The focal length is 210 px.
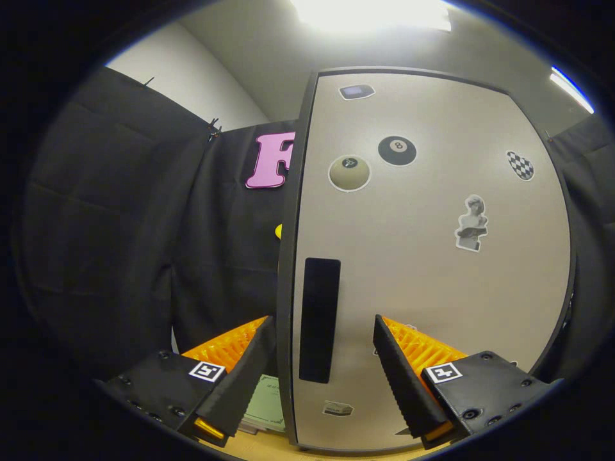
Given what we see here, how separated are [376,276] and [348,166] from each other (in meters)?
0.128

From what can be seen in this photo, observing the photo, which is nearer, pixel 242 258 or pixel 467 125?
pixel 467 125

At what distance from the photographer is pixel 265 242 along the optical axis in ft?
2.129

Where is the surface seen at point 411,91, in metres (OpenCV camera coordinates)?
(0.139, -0.226, 0.195)

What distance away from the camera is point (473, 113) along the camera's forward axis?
0.161m

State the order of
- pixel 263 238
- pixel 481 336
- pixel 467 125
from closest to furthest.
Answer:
1. pixel 481 336
2. pixel 467 125
3. pixel 263 238

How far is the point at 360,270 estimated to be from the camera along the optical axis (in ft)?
0.579

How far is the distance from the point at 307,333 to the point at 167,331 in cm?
88.2

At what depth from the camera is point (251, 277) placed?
0.636 m

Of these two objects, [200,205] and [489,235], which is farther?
[200,205]

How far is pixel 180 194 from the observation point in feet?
2.687

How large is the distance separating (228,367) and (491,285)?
0.226 metres

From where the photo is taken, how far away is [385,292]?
0.543ft

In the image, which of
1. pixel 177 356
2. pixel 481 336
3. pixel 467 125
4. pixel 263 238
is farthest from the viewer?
pixel 263 238

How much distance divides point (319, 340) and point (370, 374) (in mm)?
70

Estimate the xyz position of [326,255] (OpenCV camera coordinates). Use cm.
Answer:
(1.7, 2.6, 18.8)

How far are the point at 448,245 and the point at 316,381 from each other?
0.204m

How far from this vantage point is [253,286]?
0.628 metres

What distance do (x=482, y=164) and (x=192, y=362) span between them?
304 mm

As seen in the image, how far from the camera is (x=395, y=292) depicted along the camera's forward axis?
0.163 metres

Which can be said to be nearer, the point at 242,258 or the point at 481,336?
the point at 481,336

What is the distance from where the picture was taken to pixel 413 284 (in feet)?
0.523

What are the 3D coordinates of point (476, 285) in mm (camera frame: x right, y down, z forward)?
(159, 59, 138)
